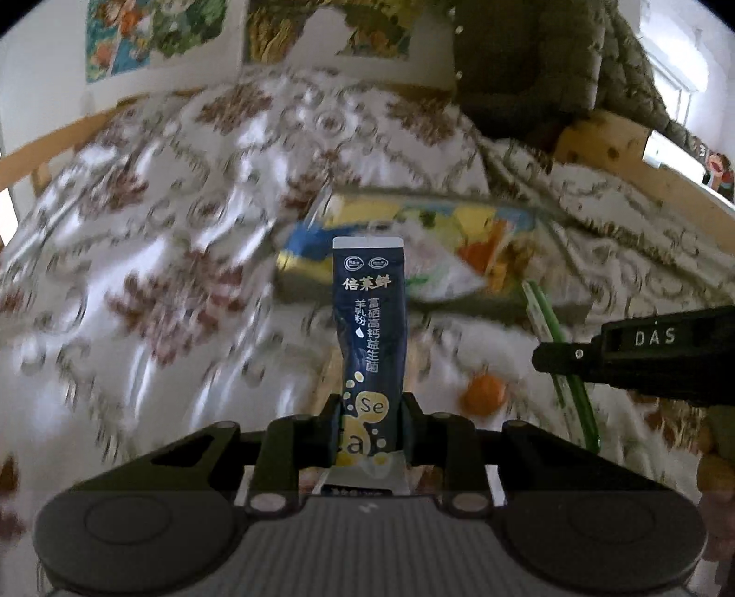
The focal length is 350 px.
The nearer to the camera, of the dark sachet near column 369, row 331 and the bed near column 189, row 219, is the dark sachet.
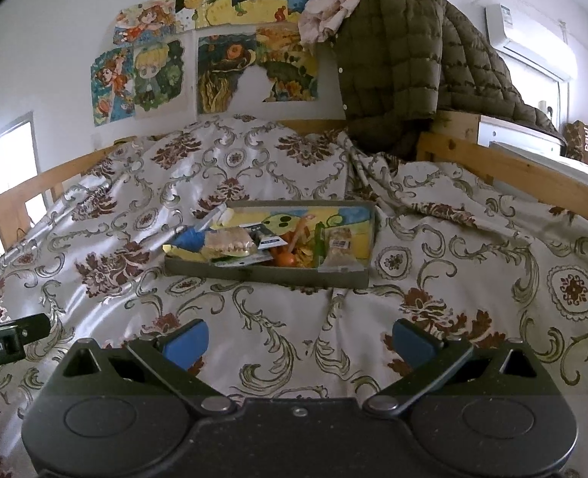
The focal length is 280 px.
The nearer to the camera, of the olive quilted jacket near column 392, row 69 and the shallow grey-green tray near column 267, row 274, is the shallow grey-green tray.
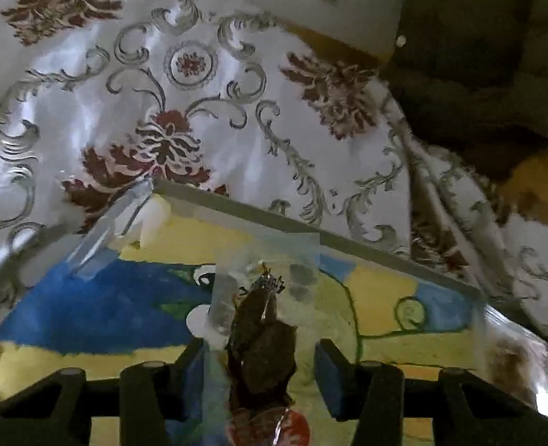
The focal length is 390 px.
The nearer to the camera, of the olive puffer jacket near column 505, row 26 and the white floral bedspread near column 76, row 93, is the white floral bedspread.
